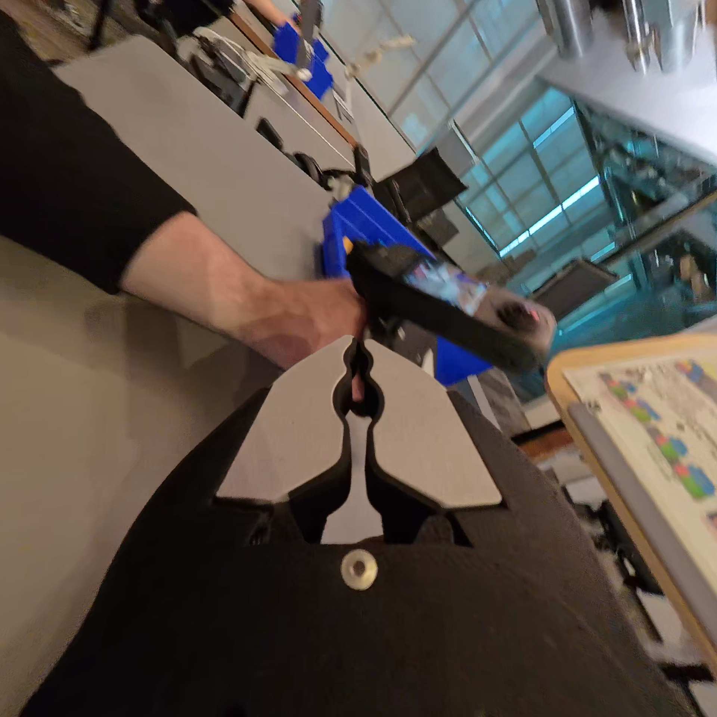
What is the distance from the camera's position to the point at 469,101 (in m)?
4.438

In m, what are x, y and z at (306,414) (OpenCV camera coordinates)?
(-0.015, 0.016, 0.086)

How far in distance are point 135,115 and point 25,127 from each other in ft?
0.839

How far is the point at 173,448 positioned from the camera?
18.0 cm

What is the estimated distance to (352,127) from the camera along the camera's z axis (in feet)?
5.865

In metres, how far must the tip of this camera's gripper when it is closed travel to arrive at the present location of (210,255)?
0.118

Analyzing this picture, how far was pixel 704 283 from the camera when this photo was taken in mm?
3775

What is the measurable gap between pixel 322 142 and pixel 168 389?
1.381 metres

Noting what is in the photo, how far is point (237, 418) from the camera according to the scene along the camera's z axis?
0.279 feet

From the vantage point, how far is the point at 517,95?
4198 mm

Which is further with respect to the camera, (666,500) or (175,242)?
(666,500)

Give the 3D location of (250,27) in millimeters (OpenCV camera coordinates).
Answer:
(-452, -1388, 1262)

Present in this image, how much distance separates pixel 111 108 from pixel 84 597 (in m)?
0.414

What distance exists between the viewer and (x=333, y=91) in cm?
198.4

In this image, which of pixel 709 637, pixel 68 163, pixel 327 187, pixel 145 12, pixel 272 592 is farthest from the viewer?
pixel 145 12

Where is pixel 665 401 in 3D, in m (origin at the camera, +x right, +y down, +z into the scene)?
(0.296, 0.041, 0.291)

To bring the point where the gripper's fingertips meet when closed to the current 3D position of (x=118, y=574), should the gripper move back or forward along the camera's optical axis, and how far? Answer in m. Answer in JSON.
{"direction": "back", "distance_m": 0.092}

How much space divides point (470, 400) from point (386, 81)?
528.7 centimetres

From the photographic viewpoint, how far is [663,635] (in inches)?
112.12

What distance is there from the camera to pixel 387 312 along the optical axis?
0.623 ft

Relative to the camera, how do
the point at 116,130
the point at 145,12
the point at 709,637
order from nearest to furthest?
the point at 709,637 → the point at 116,130 → the point at 145,12

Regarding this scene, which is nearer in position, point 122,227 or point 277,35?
point 122,227

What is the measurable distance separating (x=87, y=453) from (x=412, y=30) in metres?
5.621

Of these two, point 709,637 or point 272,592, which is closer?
point 272,592

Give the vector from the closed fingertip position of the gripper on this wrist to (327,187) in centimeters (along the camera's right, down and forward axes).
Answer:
(-8.6, -46.2, 68.2)

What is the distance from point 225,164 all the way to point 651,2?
4.146m

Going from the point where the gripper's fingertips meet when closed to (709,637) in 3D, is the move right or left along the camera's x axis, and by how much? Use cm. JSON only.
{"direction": "right", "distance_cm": 22.3}
